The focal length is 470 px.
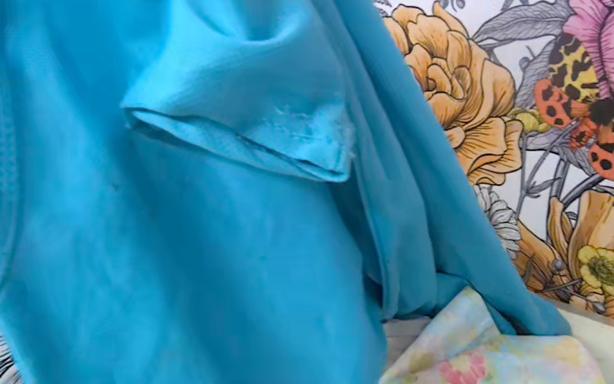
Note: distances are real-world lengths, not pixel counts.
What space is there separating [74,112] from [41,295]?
57 millimetres

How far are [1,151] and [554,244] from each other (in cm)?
56.7

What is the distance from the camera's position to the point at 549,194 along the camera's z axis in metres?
0.531

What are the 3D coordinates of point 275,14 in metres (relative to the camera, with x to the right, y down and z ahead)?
(-0.011, -0.064, 0.188)

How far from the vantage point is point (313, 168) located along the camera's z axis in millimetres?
205

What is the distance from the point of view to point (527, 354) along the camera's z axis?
0.382m

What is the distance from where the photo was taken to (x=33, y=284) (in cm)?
15.6

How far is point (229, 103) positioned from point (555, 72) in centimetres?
41.9

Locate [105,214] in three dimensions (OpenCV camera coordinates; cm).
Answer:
(-6.9, 0.8, 16.7)

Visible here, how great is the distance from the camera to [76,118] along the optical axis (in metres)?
0.164

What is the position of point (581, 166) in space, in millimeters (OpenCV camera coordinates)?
(301, -25, 487)

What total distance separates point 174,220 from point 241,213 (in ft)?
0.088

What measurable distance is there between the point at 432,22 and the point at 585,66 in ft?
0.633

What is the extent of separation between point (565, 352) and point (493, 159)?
0.842 feet

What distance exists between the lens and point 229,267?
0.649 feet

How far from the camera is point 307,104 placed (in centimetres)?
20.2

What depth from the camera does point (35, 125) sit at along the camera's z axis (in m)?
0.160

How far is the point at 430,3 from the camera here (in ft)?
1.864

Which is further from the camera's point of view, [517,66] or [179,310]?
[517,66]
